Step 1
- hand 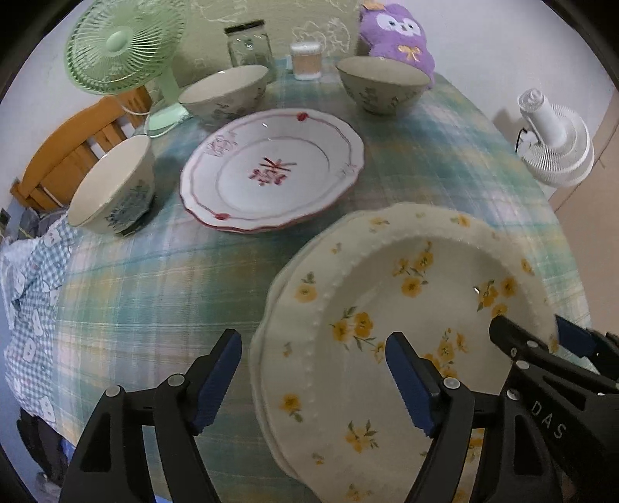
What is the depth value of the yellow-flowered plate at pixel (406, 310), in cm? 14.7 centimetres
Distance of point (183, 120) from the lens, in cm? 30.7 centimetres
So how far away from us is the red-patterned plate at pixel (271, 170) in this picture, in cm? 22.1 centimetres
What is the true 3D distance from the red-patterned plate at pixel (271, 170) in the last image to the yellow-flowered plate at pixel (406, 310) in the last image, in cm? 17.9 centimetres
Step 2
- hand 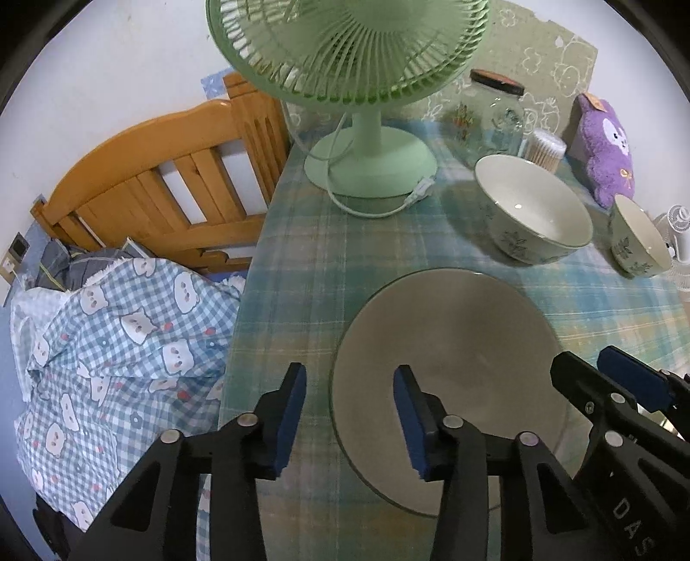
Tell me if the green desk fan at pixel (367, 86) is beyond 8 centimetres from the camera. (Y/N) Y
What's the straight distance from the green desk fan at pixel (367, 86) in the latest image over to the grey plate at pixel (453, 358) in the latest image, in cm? 20.0 centimetres
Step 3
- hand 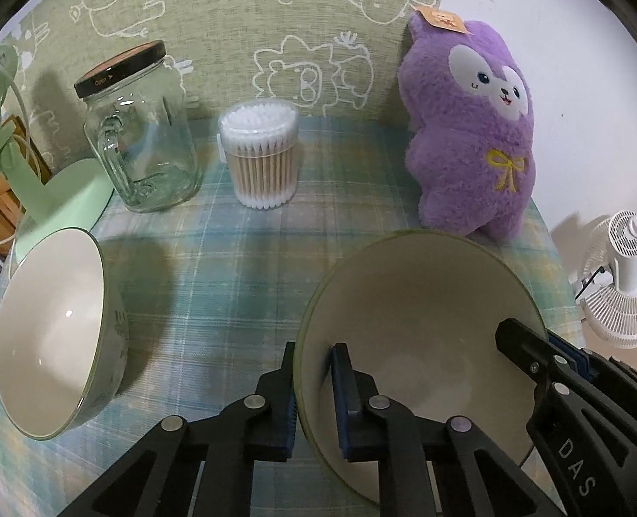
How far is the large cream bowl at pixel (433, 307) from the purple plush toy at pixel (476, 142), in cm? 12.6 centimetres
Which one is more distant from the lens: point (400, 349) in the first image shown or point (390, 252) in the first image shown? point (390, 252) in the first image shown
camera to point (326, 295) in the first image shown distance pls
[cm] 13.0 centimetres
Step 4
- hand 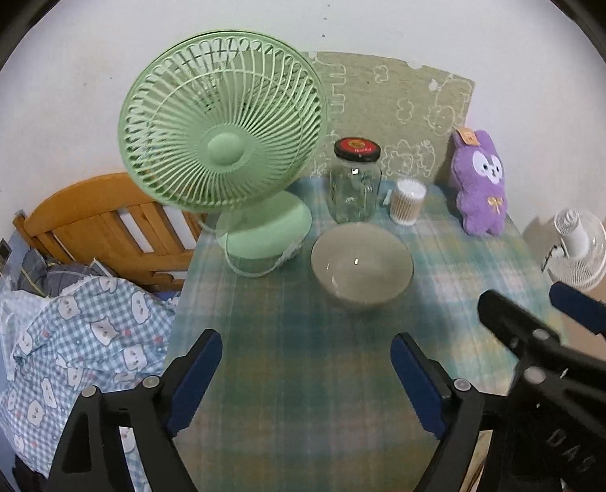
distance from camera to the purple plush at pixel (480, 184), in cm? 36.4 centimetres
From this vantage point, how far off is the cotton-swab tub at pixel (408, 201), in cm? 38.3 centimetres
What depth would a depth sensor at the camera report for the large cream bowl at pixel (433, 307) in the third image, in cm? 14.1 centimetres
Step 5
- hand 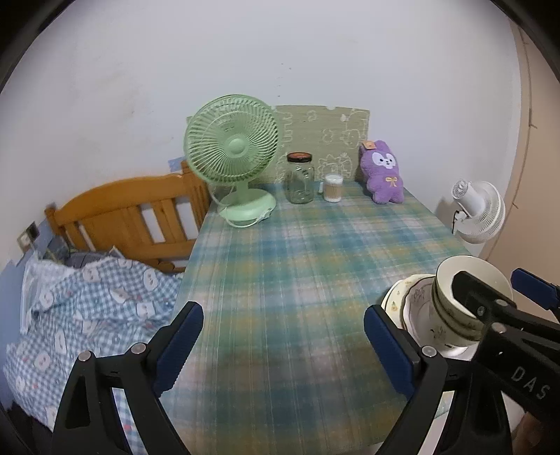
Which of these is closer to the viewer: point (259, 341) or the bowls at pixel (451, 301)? the bowls at pixel (451, 301)
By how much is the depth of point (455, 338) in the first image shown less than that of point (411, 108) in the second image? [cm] 20.5 centimetres
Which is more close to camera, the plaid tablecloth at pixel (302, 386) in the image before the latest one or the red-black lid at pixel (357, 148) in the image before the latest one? the plaid tablecloth
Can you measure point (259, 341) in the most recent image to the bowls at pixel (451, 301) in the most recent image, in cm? 26.5 centimetres
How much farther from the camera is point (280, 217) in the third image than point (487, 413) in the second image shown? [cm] 6.7 centimetres
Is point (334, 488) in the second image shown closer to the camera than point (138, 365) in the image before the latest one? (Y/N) Y
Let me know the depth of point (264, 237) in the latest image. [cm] 50.2 centimetres
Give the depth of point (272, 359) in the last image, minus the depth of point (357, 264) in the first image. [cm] 13.6 centimetres
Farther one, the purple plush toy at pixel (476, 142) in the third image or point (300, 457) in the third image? the purple plush toy at pixel (476, 142) in the third image
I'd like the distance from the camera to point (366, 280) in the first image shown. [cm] 14.3 centimetres
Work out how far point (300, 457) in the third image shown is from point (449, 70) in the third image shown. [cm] 28.1 centimetres
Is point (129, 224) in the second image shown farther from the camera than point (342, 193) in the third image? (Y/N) Y
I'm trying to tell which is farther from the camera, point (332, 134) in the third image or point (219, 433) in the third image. point (332, 134) in the third image
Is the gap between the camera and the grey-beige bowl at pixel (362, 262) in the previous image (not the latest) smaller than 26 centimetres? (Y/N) N
